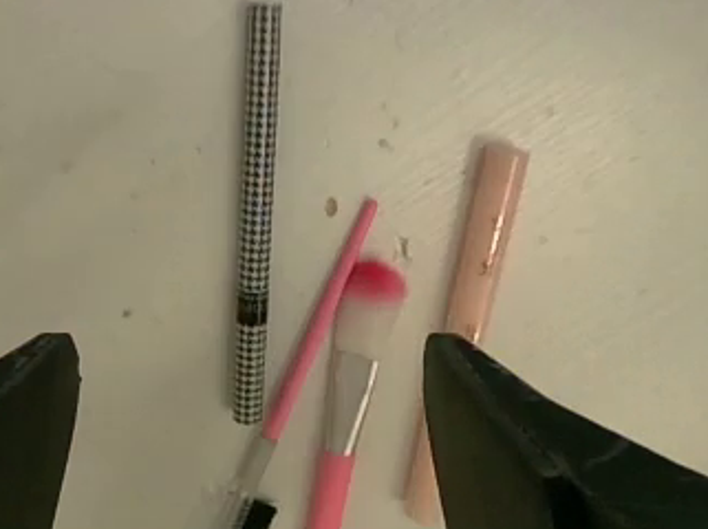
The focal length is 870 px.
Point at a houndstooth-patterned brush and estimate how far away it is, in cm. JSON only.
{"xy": [263, 14], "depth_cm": 24.0}
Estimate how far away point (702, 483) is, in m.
0.083
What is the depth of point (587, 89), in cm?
26.0
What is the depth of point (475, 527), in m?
0.114
